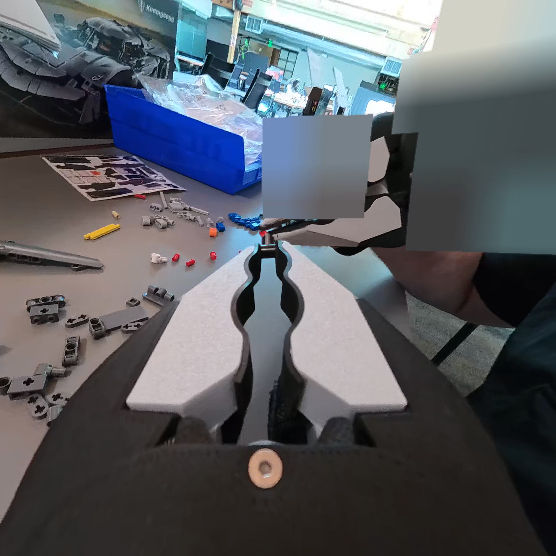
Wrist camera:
Checking: how far is the blue bin at (x=172, y=143) from my camera right now? I need it in m. -> 0.487 m
camera to the point at (x=286, y=283) distance pls
I need it in m. -> 0.104 m
How much larger is the depth of the point at (x=256, y=96) than that of the point at (x=532, y=410)? I need it in m. -> 2.839 m
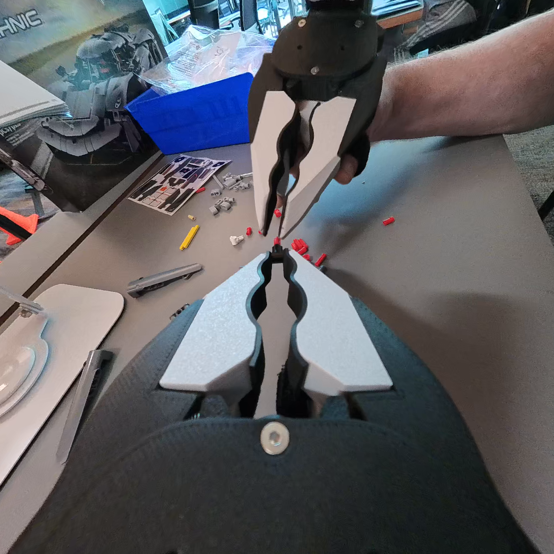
Checking: how far is the yellow axle at (x=189, y=238) from my camera right now? I need it in m. -> 0.306 m
camera to the grey table at (x=419, y=269) distance pls
I need it in m. -> 0.199 m
How much larger is the depth of the point at (x=189, y=103) than that of the long grey panel at (x=163, y=279)? I need it in m. -> 0.140 m
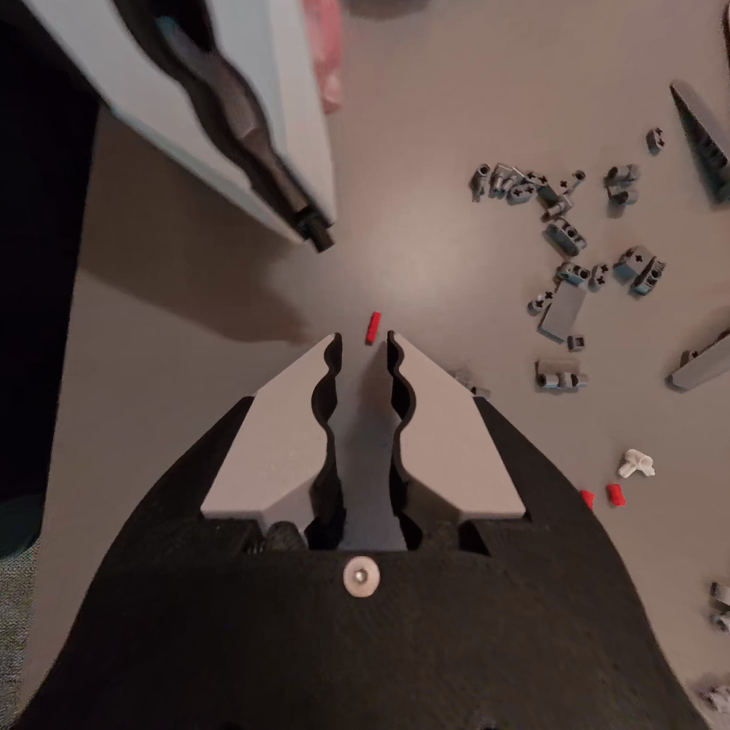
Checking: how far is the small red pin at (x=373, y=327) from my camera right now? I need it in m. -> 0.156 m
camera to the point at (x=187, y=145) distance pls
I need it in m. -> 0.093 m
How much larger is the depth of the point at (x=27, y=267) than that of the black pin at (x=321, y=239)? I need it in m. -> 0.032 m
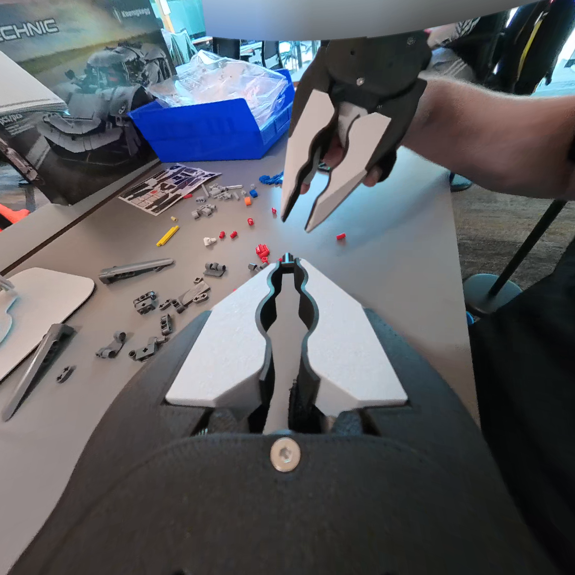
Checking: how far is the table at (x=389, y=280) from my camera right now? I need it in m. -> 0.229 m
camera to the blue bin at (x=205, y=130) distance pls
I need it in m. -> 0.463 m
How much larger is the depth of the point at (x=541, y=244) than that of the point at (x=6, y=74)? I need it in m. -> 0.913 m
